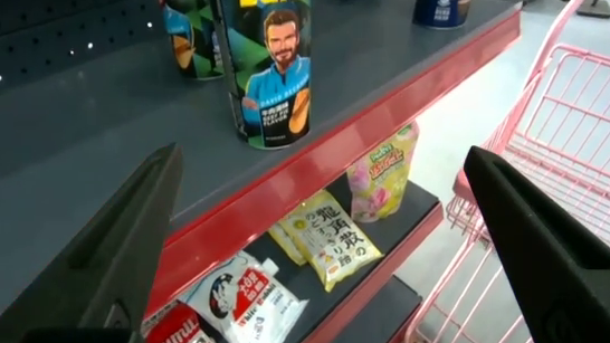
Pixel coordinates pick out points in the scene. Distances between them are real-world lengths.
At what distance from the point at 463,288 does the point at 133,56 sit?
1118 millimetres

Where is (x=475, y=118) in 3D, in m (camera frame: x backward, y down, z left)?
(-1.848, -0.263, -0.860)

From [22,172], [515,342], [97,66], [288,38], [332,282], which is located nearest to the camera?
[288,38]

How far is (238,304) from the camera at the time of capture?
597 millimetres

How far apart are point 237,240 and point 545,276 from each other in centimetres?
22.2

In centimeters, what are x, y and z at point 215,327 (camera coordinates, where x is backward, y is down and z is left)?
(-59.2, 25.7, 14.7)

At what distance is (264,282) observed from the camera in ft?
2.05

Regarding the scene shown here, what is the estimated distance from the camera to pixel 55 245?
0.24 m

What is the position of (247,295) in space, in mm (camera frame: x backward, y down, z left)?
(-608, 209, 96)

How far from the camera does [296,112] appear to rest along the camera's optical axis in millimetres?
286

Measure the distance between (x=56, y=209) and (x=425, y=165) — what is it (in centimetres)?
151.5

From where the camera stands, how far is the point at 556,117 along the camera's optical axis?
1.88m

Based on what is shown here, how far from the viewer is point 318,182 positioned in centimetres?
32.1

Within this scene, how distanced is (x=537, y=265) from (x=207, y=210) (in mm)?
215

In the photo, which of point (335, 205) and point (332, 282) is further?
point (335, 205)

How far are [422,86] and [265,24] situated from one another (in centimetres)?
22.6

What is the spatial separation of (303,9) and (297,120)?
0.272 ft

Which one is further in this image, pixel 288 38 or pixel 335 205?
pixel 335 205

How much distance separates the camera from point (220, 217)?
267 millimetres

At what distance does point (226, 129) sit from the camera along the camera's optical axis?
0.33 meters

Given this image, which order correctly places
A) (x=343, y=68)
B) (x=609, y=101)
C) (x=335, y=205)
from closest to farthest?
1. (x=343, y=68)
2. (x=335, y=205)
3. (x=609, y=101)

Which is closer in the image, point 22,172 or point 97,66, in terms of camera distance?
point 22,172

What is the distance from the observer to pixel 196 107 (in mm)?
358
